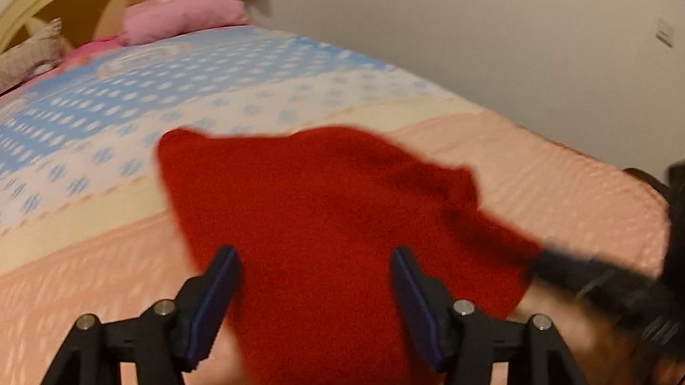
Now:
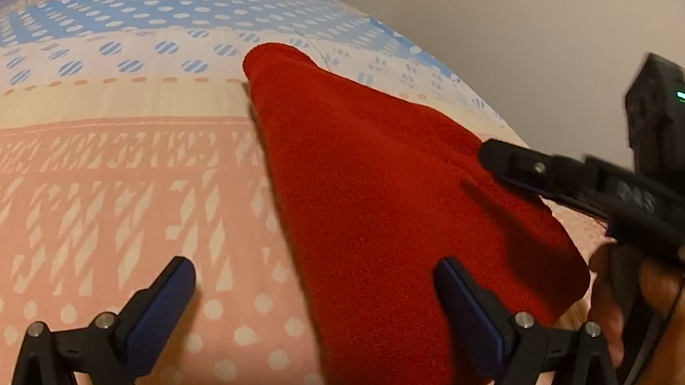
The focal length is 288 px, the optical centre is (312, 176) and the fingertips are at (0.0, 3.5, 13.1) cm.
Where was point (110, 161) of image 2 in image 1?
[83, 285]
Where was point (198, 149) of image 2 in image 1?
[145, 252]
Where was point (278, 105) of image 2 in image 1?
[185, 196]
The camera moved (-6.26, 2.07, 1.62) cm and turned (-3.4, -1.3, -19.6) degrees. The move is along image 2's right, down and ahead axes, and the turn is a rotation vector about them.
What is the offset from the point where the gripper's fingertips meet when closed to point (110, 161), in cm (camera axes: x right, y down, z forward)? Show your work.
Match in image 1: (83, 285)
Lens distortion: too large to triangulate
Depth by eye ≈ 15.1 cm
Right of the camera ≈ -12.8 cm
Down from the camera ≈ -1.0 cm
Offset = (right, down, depth) − fingertips = (-12.8, -1.0, 15.1) − (0.0, 3.5, 13.1) = (-12.8, -4.5, 2.0) cm
Between the fingers? no
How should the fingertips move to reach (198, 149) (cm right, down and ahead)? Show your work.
Match in image 1: (145, 252)
Lens distortion: too large to triangulate
Depth by eye ≈ 18.5 cm
Right of the camera ≈ -7.7 cm
Down from the camera ≈ -1.9 cm
Offset = (right, down, depth) − fingertips = (-7.7, -1.9, 18.5) − (0.0, 3.5, 13.1) = (-7.7, -5.4, 5.4) cm
Between the fingers? no
